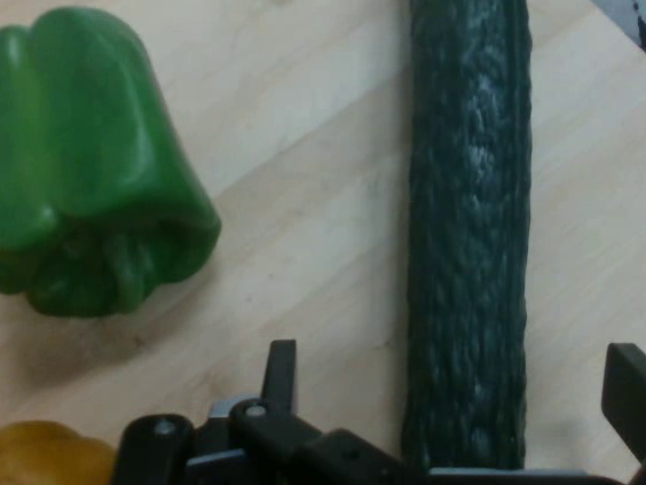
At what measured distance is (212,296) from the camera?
23.0 cm

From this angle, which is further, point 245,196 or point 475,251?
point 245,196

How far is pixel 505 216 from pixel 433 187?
22 mm

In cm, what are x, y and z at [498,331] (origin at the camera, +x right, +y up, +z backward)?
(4.8, -2.4, -18.9)

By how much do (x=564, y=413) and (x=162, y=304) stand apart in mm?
132

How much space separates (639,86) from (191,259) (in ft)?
0.56

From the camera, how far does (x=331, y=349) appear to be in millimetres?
223

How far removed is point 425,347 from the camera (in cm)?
19.3

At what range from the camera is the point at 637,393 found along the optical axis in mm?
155

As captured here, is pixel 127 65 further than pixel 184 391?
No

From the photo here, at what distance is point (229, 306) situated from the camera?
228mm

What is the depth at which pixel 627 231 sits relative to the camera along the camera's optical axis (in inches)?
9.22

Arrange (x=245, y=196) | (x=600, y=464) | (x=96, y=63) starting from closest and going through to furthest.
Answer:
(x=96, y=63)
(x=600, y=464)
(x=245, y=196)

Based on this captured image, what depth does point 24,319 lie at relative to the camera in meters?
0.23

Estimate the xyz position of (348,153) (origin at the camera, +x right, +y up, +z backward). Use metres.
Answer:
(0.009, 0.032, -0.246)

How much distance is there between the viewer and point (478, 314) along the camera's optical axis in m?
0.19

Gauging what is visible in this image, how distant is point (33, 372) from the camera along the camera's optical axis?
0.731 feet

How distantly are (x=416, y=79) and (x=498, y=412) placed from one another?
0.11m

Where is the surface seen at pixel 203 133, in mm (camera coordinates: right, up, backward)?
(-43, 39, -249)

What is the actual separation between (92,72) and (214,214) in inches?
2.02

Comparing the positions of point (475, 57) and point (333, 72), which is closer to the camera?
point (475, 57)

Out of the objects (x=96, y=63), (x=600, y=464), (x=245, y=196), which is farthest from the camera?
(x=245, y=196)

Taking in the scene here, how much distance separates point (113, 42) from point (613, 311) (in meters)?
0.17
